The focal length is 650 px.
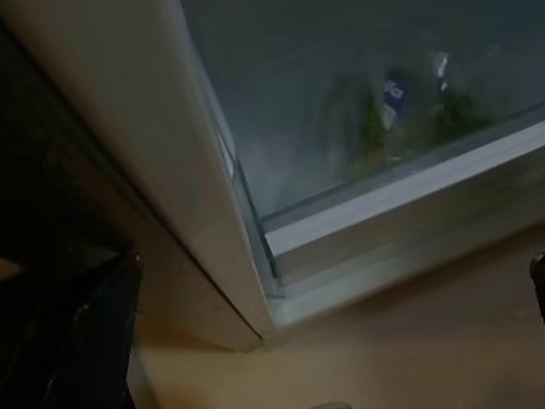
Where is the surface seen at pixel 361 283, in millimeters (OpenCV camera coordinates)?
(69, 61, 500)

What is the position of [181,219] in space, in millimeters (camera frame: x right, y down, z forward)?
(-18, 3, 127)

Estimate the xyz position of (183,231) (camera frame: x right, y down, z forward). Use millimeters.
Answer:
(-18, 6, 135)

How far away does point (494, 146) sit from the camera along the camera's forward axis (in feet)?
1.054

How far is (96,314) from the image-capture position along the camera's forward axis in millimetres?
88

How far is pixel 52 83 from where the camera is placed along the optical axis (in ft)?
0.267

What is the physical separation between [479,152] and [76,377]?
27.6 centimetres

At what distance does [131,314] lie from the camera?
10.4cm

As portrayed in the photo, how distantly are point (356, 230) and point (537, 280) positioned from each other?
0.224 metres

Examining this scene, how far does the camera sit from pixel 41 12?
0.071 m

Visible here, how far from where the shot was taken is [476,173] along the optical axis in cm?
31.8

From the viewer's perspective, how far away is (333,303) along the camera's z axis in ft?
1.641

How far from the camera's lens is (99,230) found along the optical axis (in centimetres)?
11.5

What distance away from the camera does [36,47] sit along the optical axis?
0.075 meters
